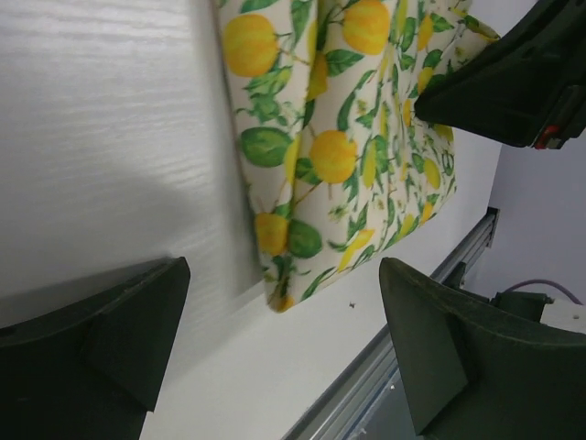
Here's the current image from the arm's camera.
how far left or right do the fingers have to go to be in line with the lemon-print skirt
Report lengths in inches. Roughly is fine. right: 1 in
